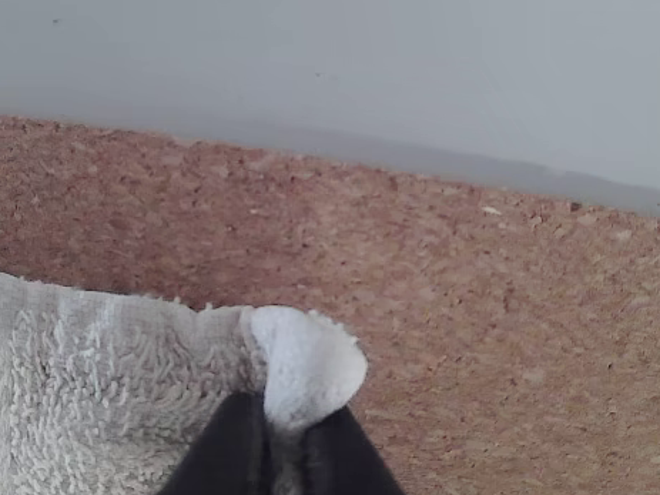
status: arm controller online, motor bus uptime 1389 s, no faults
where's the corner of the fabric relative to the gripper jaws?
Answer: The fabric's corner is between the tips of the two black gripper jaws.
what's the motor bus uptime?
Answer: The motor bus uptime is 1389 s.
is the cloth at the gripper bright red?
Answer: No, the cloth is off-white.
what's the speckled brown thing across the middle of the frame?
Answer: A cork-like or particleboard surface
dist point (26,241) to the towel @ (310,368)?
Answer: It's about 0.048 meters.
